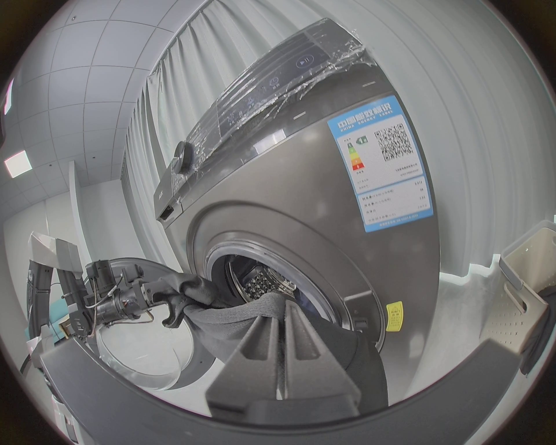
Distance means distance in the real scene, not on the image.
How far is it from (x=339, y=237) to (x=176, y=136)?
57.62 inches

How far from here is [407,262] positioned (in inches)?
4.67

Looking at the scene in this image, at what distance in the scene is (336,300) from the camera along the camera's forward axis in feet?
0.598

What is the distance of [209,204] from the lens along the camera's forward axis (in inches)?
9.29

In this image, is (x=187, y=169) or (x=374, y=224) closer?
(x=374, y=224)

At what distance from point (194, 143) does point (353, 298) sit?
33.3cm

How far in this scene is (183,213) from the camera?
0.291 metres

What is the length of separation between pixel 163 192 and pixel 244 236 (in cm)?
27.6

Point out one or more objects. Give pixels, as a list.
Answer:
- basket (530, 279)
- cloth (232, 325)

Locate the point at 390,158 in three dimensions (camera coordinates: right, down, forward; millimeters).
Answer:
(95, -54, 103)

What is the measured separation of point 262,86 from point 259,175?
0.337ft

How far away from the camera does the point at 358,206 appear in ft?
0.425

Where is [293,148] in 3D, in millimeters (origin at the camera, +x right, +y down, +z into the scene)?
(15, -74, 142)

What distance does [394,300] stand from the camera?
133 mm

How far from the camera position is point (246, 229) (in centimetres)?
22.6

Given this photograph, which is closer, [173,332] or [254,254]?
[254,254]

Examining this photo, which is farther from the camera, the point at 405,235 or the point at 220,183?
the point at 220,183

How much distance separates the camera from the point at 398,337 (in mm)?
139
